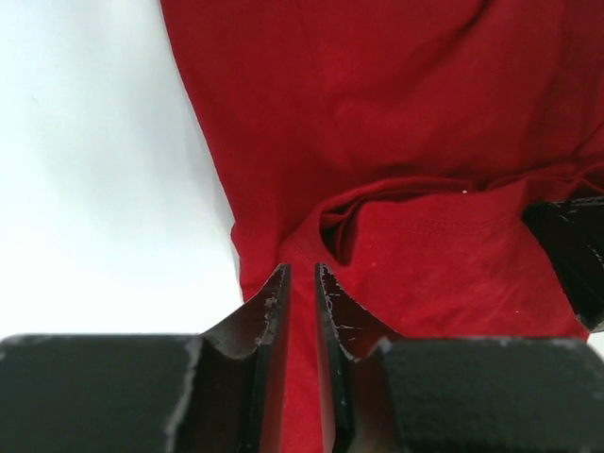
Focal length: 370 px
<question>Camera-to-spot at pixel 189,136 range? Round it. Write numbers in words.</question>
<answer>Eighteen centimetres</answer>
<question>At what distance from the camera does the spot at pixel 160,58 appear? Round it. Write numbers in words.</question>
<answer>Seventeen centimetres</answer>
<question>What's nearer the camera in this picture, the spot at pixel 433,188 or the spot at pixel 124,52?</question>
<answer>The spot at pixel 124,52</answer>
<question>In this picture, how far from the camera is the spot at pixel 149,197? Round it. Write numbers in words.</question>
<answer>Nineteen centimetres</answer>
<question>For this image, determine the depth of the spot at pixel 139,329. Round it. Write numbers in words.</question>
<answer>Twenty-one centimetres</answer>
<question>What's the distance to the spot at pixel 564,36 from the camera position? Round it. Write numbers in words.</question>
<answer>Eighteen centimetres</answer>
